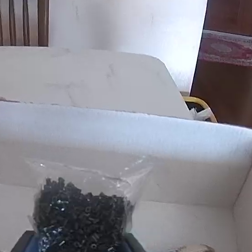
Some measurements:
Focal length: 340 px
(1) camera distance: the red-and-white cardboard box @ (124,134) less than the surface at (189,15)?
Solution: Yes
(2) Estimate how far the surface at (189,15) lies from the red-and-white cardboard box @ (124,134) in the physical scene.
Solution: Around 1.107 meters, point to point.
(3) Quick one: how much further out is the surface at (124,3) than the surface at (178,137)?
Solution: 0.938 meters, approximately.
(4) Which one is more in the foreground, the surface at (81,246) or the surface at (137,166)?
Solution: Closer: the surface at (81,246)
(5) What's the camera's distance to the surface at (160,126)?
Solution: Maybe 0.309 meters.
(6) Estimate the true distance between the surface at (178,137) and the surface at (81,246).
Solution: I get 0.199 meters.
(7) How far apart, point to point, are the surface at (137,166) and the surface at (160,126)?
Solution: roughly 0.051 meters
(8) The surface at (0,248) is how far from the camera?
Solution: I'd say 0.290 meters.
